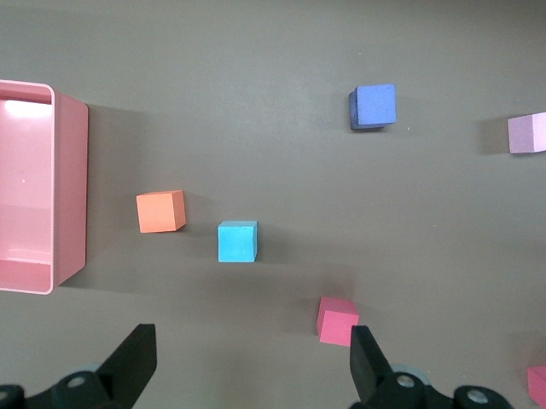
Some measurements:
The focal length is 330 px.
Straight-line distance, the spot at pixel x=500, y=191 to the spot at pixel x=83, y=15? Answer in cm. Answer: 78.4 centimeters
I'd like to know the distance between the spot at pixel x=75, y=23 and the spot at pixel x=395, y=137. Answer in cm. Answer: 58.2 centimeters
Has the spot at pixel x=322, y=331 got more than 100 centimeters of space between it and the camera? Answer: nope
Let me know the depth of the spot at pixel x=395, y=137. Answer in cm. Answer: 57.4 centimeters
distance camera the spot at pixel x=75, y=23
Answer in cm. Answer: 55.8 centimeters
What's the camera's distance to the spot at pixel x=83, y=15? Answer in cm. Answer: 55.6 centimeters
